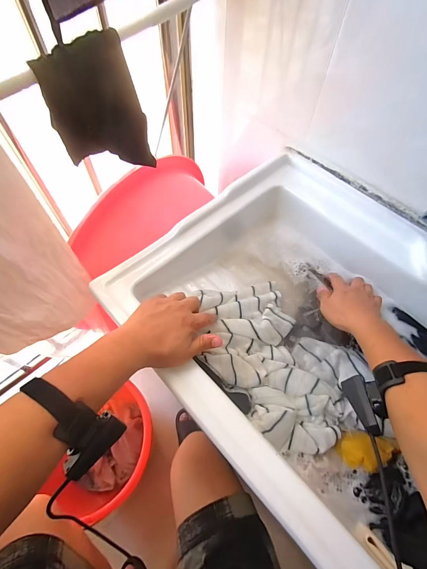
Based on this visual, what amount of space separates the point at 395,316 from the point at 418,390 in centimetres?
25.7

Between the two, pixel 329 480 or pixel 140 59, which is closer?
pixel 329 480

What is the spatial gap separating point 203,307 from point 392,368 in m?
0.288

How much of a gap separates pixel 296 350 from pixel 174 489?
1.133 ft

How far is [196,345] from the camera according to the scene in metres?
0.404

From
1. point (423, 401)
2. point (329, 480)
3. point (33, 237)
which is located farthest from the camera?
point (33, 237)

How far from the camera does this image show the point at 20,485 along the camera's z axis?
0.245 m

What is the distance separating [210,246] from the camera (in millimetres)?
592

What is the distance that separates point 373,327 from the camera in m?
0.424

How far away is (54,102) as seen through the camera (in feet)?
1.197

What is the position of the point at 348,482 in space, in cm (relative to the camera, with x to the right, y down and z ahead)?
(19.5, 28.6, 41.5)

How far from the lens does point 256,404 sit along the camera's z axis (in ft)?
1.496

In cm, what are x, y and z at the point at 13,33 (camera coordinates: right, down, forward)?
(-30.8, -38.7, 44.2)

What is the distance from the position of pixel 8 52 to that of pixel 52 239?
0.948 feet

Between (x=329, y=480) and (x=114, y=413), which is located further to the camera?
(x=114, y=413)

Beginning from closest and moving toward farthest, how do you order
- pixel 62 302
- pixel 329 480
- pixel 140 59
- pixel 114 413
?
pixel 329 480, pixel 62 302, pixel 140 59, pixel 114 413

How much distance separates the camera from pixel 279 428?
434mm

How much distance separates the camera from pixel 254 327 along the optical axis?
505mm

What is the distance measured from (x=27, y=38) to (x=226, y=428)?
0.667 metres

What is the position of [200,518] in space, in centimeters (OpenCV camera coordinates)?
(-2.1, 37.4, 45.9)

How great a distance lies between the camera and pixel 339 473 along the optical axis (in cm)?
42.1

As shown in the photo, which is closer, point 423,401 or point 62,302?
point 423,401

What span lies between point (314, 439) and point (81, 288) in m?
0.473
